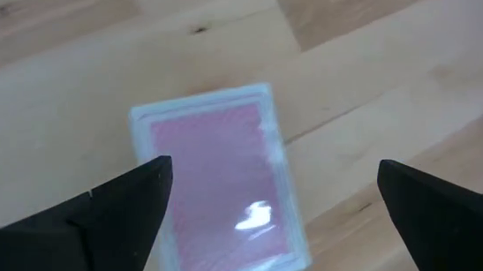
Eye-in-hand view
Horizontally, the pink card deck located at (x=219, y=184) is offset from the gripper to the left.
In the pointing direction, the distance still to close between the jaws and the pink card deck located at (x=219, y=184) is three centimetres.
The up/down offset of the pink card deck located at (x=219, y=184) from the tool axis, in the gripper's frame, is three centimetres down.
